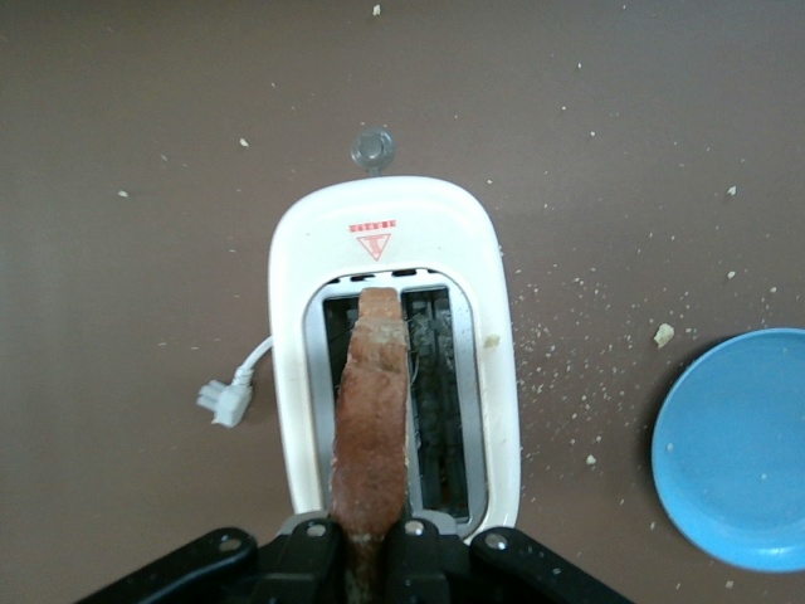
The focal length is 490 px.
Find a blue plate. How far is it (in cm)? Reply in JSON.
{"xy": [727, 446], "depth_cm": 40.8}
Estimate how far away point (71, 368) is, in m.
0.430
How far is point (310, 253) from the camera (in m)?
0.252
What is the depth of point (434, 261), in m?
0.253
